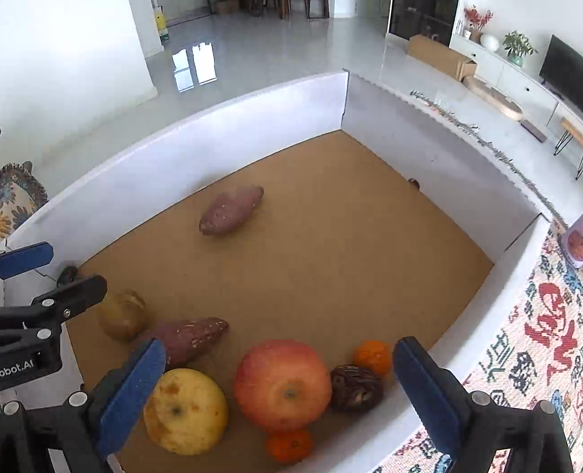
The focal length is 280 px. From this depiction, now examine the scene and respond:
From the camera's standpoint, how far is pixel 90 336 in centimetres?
21.5

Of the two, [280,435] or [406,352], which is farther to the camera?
[280,435]

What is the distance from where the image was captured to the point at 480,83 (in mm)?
1803

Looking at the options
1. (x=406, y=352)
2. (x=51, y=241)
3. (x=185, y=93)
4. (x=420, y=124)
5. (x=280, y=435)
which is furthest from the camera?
(x=185, y=93)

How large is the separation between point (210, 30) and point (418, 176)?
3.724 metres

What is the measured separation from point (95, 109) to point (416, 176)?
1.916 metres

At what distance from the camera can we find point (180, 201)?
0.312m

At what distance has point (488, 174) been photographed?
0.750ft

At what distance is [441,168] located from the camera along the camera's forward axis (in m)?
0.281

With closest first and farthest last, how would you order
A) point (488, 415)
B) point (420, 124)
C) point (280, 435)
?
point (488, 415) → point (280, 435) → point (420, 124)

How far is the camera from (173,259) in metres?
0.268

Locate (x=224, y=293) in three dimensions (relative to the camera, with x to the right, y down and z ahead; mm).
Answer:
(-62, 52, 248)

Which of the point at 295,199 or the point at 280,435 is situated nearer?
the point at 280,435

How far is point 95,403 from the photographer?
0.056m

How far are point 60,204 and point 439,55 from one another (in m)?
2.827

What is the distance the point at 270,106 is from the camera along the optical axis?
0.967 ft

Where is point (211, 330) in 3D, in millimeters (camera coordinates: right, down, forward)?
(-63, 74, 205)

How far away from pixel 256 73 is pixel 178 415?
2059 millimetres

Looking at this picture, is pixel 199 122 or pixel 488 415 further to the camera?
pixel 199 122

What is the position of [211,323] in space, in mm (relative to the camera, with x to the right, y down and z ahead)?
(-64, 69, 209)

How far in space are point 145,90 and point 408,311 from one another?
6.434 ft

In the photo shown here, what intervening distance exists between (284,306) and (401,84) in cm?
205.2

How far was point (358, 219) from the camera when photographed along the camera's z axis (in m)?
0.297
